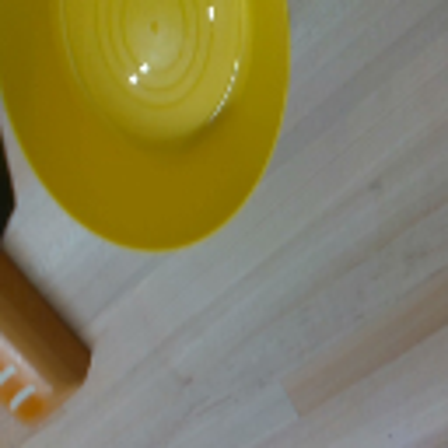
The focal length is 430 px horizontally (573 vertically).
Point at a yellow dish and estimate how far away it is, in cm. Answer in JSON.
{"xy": [152, 124], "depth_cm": 22.1}
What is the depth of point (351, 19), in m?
0.21
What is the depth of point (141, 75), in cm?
21.5
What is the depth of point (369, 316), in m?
0.28
